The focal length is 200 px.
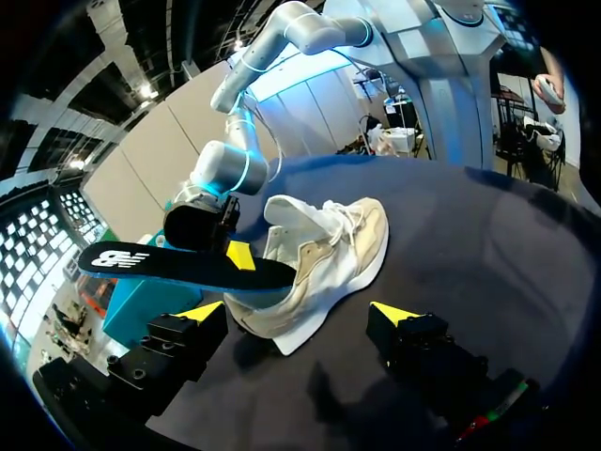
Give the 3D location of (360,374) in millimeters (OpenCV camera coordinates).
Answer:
(72, 168, 179)

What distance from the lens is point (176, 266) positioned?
0.161 metres

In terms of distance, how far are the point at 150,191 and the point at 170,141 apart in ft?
2.102

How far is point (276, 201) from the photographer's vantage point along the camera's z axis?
22.5cm

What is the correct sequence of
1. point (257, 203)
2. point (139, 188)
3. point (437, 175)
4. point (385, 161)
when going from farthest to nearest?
1. point (139, 188)
2. point (257, 203)
3. point (385, 161)
4. point (437, 175)

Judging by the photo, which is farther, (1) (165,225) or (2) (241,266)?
(1) (165,225)

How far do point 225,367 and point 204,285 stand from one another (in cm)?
20.0

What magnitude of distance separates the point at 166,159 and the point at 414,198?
2.386m

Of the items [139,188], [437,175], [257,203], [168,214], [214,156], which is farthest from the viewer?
[139,188]

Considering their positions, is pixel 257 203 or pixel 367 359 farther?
pixel 257 203

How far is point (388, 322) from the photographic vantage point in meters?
0.080

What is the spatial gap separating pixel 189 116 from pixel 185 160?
516mm

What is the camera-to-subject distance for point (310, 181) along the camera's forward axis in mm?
628

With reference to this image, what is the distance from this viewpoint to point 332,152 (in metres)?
2.633

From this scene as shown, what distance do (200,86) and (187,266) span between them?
2.327m

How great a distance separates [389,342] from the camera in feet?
0.246

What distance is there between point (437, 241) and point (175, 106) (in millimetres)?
2469

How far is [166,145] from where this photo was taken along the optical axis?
1729mm

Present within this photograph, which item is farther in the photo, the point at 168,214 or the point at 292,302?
the point at 168,214

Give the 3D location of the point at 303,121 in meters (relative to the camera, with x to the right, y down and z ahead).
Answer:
(0.067, -1.366, 2.234)

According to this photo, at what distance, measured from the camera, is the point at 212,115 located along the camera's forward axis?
177.6 centimetres

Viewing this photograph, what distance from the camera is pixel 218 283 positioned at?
176mm

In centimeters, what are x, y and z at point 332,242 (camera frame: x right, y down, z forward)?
(4.1, 1.5, 23.4)
